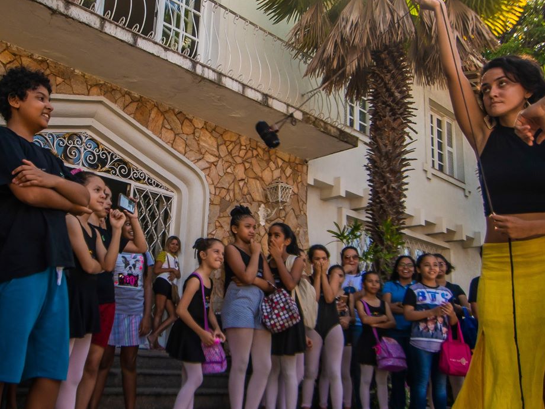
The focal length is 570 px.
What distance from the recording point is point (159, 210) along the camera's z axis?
843cm

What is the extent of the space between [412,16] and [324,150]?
2.52m

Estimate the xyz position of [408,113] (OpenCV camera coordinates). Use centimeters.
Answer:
(207, -141, 920)

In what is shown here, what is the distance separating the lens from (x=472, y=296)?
23.4 ft

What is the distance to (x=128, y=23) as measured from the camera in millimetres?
7650

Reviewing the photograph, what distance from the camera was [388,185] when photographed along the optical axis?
28.8ft

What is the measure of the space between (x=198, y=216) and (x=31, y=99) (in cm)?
609

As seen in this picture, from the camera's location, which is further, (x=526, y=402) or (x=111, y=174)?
(x=111, y=174)

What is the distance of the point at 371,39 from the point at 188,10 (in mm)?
2916

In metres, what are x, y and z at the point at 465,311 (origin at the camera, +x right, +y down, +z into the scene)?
(2.32, 1.31, 7.22)

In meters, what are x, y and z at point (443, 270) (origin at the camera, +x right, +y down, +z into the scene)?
(1.92, 0.76, 6.75)

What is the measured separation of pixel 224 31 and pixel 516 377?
7.57 meters

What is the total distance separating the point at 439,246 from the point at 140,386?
9.61 metres

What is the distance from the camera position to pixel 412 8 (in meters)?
9.76

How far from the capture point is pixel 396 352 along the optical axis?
6.26 meters

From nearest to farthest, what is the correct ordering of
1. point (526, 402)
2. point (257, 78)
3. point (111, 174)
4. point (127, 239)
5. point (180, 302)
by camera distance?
point (526, 402), point (180, 302), point (127, 239), point (111, 174), point (257, 78)

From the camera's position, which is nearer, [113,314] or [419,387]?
[113,314]

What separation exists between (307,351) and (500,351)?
3.22 meters

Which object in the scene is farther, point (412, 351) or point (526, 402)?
point (412, 351)

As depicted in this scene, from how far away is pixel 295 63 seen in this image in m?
10.1

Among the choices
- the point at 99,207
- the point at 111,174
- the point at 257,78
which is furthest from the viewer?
the point at 257,78

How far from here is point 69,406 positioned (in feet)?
10.8

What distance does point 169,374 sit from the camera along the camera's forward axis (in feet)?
20.8
